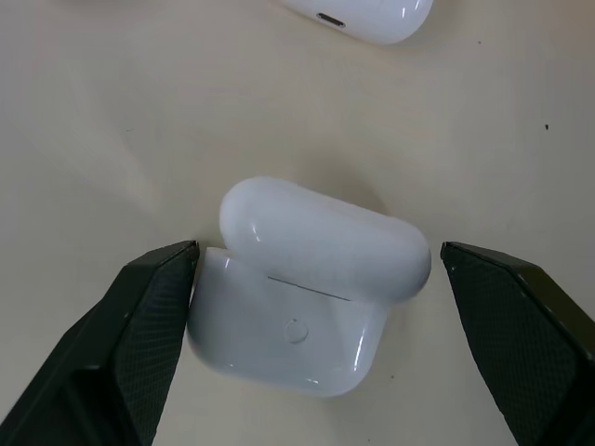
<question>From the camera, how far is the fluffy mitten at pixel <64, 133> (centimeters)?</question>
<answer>No fluffy mitten visible</answer>
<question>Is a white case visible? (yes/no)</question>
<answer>Yes</answer>
